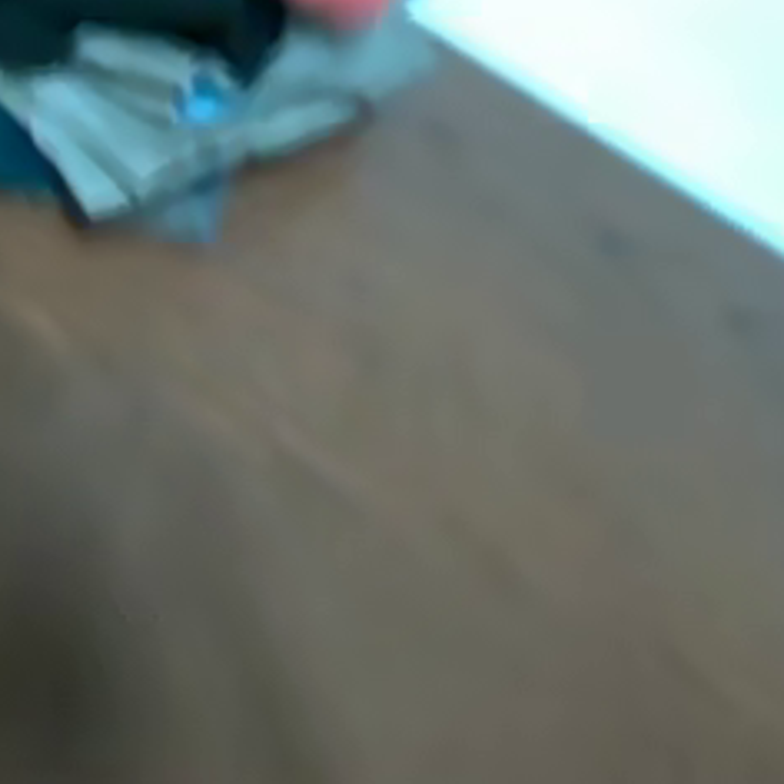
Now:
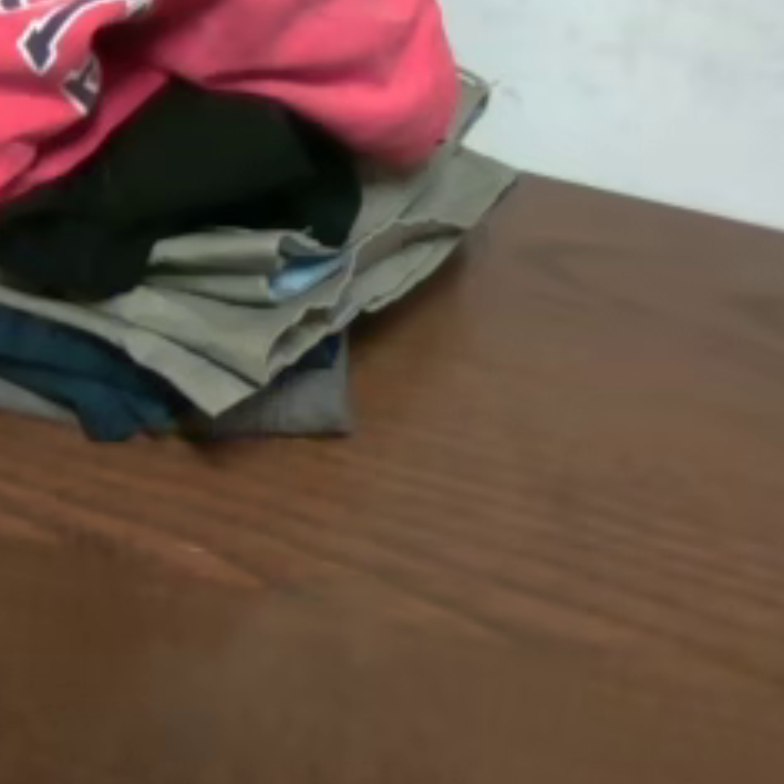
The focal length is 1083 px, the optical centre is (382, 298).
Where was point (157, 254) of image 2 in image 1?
[83, 51]
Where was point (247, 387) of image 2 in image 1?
[125, 197]
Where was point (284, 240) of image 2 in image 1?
[199, 73]
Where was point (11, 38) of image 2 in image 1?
out of view
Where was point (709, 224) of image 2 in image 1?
[597, 148]
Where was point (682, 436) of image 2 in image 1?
[493, 337]
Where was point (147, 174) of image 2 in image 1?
out of view
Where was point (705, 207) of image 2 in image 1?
[600, 132]
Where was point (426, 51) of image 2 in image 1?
out of view
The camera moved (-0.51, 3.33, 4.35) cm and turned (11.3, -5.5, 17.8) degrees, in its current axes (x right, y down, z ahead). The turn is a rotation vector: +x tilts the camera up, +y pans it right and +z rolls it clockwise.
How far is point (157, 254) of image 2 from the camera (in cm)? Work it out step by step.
Same point in image 1: (83, 51)
Lens distortion: small
Without the rotation = (83, 51) rotated by (-11.3, 5.5, -17.8) degrees = (169, 351)
Disparity in y = 351 − 254 = 97 px
Pixels from centre = 351 − 298 = 53 px
Depth = (focal length × move down − pixels from centre × move ahead) / disparity = (1083 × 3.33 − 53 × 4.35) / 97 = (3606.39 − 230.55) / 97 = 3375.84 / 97 = 34.8 cm
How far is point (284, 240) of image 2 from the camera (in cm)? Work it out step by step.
Same point in image 1: (199, 73)
Lens distortion: small
Without the rotation = (199, 73) rotated by (-11.3, 5.5, -17.8) degrees = (280, 337)
Disparity in y = 337 − 240 = 97 px
Pixels from centre = 337 − 298 = 39 px
Depth = (focal length × move down − pixels from centre × move ahead) / disparity = (1083 × 3.33 − 39 × 4.35) / 97 = (3606.39 − 169.65) / 97 = 3436.74 / 97 = 35.4 cm
